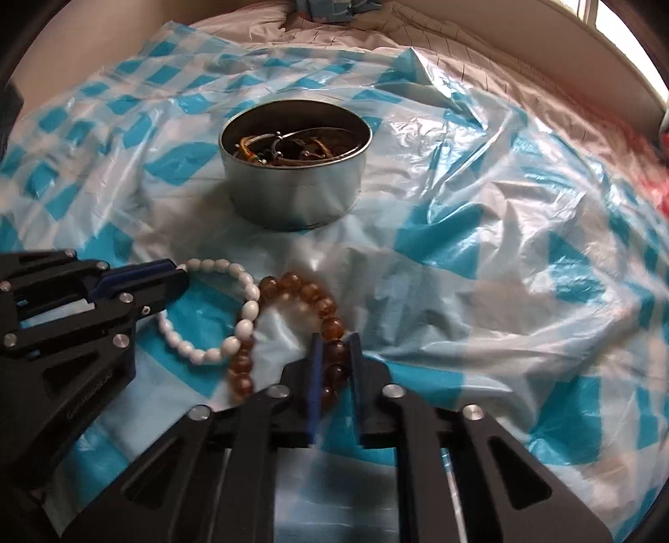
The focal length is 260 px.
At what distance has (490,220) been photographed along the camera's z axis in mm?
145

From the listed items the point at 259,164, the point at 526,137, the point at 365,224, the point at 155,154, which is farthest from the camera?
the point at 526,137

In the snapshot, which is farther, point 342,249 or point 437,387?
point 342,249

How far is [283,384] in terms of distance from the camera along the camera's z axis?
8.5 centimetres

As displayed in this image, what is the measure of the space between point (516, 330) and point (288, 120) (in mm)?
206

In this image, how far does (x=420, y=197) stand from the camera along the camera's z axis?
16.2 centimetres

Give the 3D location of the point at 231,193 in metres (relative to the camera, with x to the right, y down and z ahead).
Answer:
(-0.070, -0.058, 0.154)

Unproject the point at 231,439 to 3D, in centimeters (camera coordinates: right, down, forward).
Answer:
(-3.2, 4.8, 6.2)

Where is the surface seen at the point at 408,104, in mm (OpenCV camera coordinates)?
(89, -217, 255)

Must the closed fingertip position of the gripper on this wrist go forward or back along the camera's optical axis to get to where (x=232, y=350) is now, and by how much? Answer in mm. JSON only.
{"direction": "back", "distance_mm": 22}

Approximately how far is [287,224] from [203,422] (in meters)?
0.12

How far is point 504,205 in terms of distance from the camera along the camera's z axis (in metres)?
0.15

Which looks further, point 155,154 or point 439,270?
point 155,154

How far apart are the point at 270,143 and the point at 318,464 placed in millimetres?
202

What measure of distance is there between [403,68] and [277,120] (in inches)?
12.01

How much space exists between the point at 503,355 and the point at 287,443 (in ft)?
0.33

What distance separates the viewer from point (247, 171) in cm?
12.2

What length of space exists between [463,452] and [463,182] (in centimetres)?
17.5

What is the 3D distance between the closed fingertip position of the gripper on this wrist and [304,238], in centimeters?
6.5

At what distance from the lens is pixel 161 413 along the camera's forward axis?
90 mm

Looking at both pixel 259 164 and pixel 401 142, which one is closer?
pixel 259 164

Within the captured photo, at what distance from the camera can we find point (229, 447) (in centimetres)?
6.2

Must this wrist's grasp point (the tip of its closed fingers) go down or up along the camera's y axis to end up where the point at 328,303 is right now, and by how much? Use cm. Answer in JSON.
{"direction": "up", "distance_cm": 2.5}

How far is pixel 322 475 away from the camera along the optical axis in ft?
0.26

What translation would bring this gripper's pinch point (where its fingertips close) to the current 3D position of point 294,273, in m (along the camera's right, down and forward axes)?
(-0.023, -0.040, 0.004)

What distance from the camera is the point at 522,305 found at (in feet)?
0.37

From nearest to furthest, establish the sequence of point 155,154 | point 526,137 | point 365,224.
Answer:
point 365,224, point 155,154, point 526,137
